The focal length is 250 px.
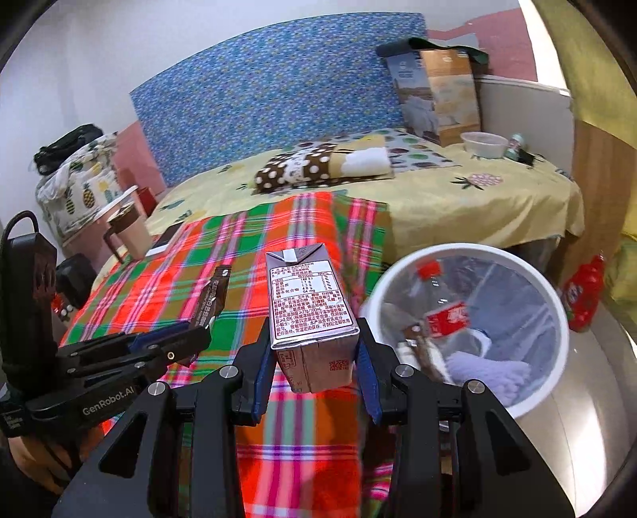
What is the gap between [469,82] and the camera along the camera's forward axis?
0.74 meters

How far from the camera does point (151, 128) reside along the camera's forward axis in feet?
3.89

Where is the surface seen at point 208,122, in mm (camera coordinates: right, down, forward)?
(-632, -872, 1222)

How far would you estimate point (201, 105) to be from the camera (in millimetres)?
1150

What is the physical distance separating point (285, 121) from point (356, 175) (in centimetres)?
81.5

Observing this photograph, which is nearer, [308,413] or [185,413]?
[185,413]

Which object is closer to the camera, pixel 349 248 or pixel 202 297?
pixel 202 297

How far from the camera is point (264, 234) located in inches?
16.57

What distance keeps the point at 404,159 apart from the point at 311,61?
83.6 cm

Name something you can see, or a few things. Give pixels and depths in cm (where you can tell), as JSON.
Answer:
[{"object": "bin", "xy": [557, 358]}, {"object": "pillow", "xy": [318, 165], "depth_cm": 75.2}]

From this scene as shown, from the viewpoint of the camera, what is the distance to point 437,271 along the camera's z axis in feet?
0.92

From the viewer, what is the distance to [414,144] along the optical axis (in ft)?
3.34

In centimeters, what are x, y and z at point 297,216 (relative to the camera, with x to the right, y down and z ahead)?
(-2.5, -8.7, 44.2)

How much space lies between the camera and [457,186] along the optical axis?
0.59m

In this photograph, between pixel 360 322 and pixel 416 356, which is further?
pixel 416 356

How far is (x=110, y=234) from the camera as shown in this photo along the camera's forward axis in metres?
0.43

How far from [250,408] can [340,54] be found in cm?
156.2

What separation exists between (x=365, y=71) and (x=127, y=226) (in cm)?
140.0
